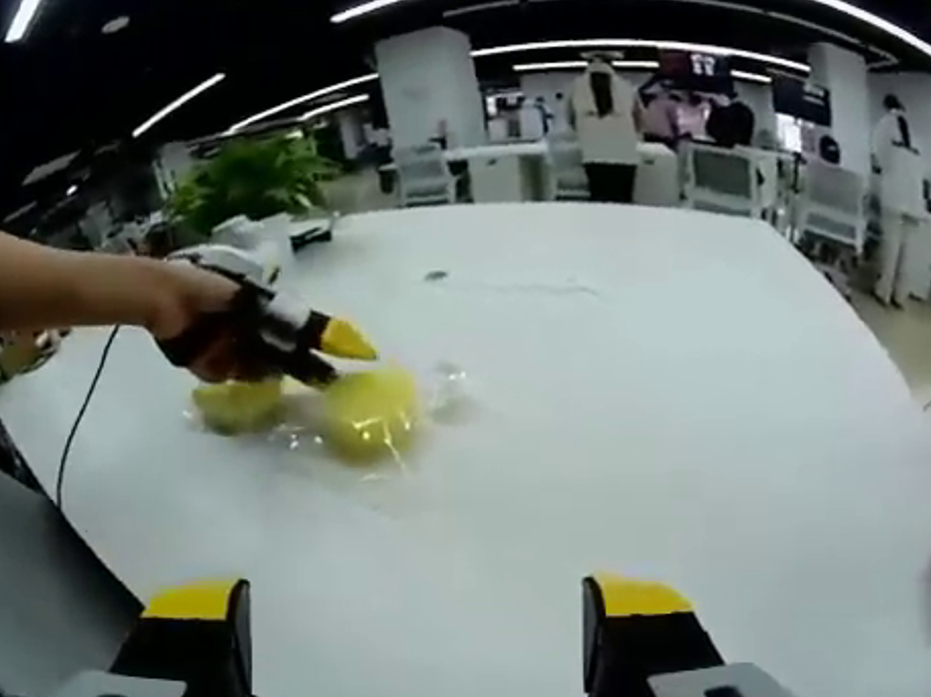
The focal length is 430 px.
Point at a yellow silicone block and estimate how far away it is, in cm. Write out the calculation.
Pixel: (373, 407)
Edge pixels: (325, 420), (420, 411)
Size in pixels = sqrt((420 - 325)^2 + (420 - 411)^2) = 95 px
Physical size ≈ 7.7 cm
Distance from the camera = focal length * physical size / size in pixels = 430 * 7.7 / 95 = 34.9 cm
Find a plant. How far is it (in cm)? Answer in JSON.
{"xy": [259, 177], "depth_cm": 75.7}
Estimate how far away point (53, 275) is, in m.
0.228
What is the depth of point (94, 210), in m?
4.116
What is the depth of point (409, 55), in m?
4.311
